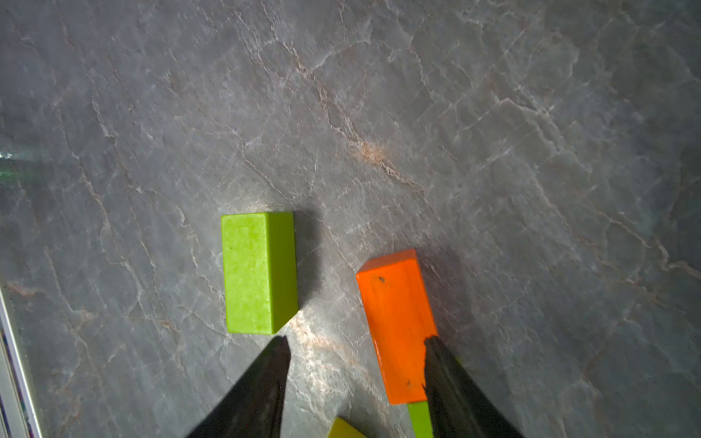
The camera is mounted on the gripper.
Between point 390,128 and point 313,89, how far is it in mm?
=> 54
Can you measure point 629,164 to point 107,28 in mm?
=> 352
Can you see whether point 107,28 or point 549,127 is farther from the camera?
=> point 107,28
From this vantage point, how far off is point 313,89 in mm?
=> 154
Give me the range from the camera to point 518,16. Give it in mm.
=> 128
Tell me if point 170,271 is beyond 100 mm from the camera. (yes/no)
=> Yes
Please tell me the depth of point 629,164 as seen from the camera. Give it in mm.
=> 119
